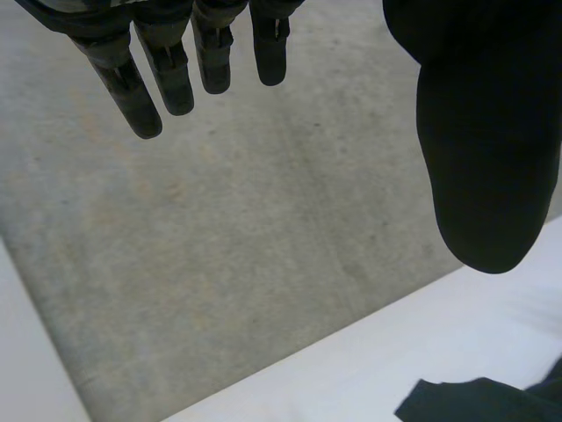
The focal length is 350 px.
Quick one: depth of pixel 343,285, in m? A rough figure will do. Just the number. -> 0.75
how far away is pixel 224,247 from the camera in this shot
In m, please. A rough figure will do. Just the number. -> 0.70
What distance separates pixel 92,134 from the camera, in m? A rough figure will do. Just the number. -> 0.64
Taking depth into account, what's the distance between pixel 393,243 and pixel 334,63, in m? A rough figure will do. Just the number. -> 0.41
depth of pixel 334,63
In m, please. A rough figure will do. Just the number. -> 0.73
